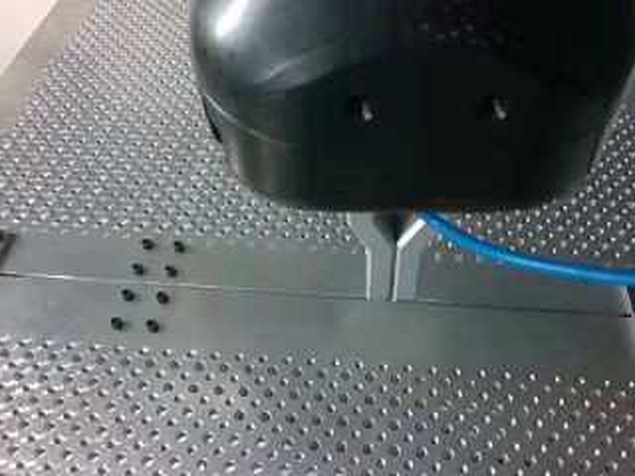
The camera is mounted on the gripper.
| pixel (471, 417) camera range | 0.459m |
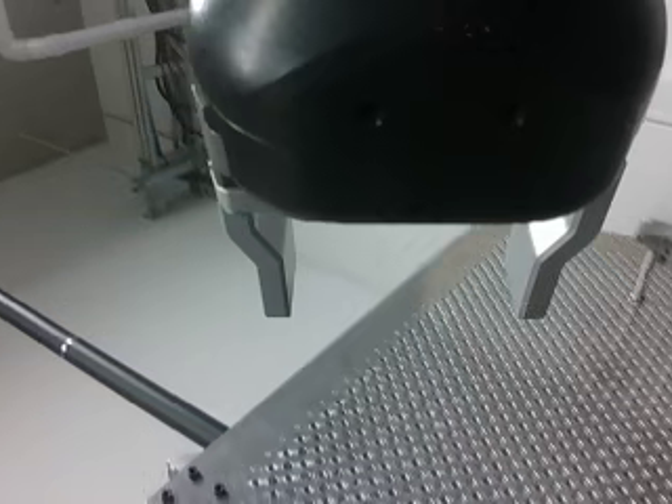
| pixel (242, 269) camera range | 2.065m |
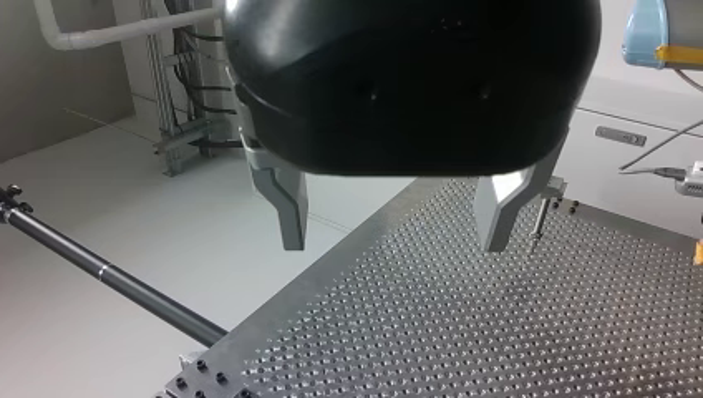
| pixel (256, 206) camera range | 2.137m |
